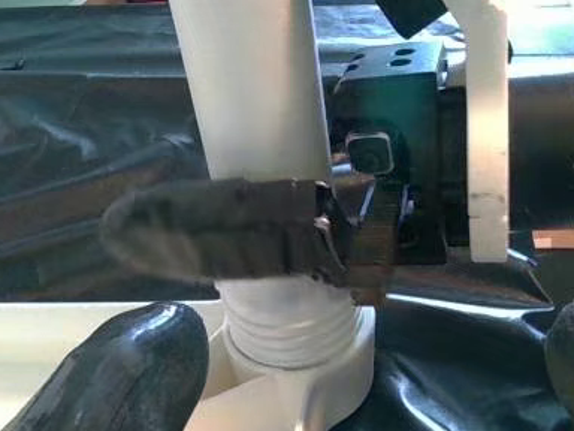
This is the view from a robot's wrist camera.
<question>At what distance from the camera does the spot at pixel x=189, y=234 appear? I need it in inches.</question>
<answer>I'd estimate 5.9 in.</answer>
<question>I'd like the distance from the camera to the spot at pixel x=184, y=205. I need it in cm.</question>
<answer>About 15.0 cm.</answer>
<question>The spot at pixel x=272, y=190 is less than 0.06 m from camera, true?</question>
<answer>No.</answer>
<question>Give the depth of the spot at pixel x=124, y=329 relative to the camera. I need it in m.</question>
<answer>The depth is 0.085 m.</answer>
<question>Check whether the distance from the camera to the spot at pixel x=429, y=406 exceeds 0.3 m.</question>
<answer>No.</answer>
